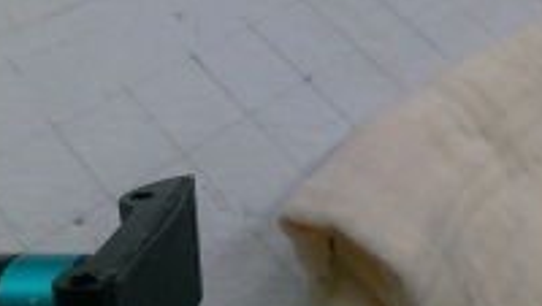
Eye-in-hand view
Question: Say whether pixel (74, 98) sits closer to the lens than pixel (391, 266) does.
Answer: No.

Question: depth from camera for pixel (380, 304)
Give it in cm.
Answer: 11.0

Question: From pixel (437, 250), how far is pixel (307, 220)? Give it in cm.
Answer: 2.5

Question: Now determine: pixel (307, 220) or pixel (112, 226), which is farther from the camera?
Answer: pixel (112, 226)

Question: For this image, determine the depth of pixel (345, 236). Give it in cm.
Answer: 10.7

